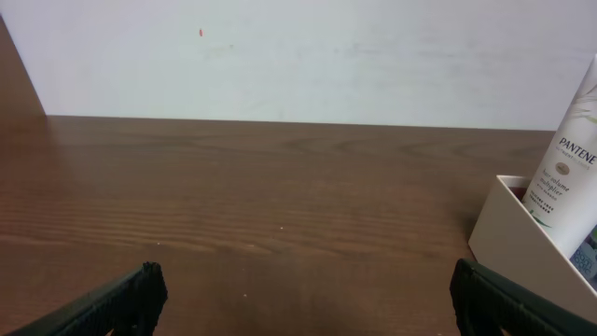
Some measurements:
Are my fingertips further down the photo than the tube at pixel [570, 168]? Yes.
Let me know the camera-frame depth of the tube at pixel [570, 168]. The depth is 22.6 centimetres.
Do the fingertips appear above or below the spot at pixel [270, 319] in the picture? The fingertips appear above the spot at pixel [270, 319] in the picture.
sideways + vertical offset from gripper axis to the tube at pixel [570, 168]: It's 20.4 centimetres to the right and 2.7 centimetres down in the gripper's frame.
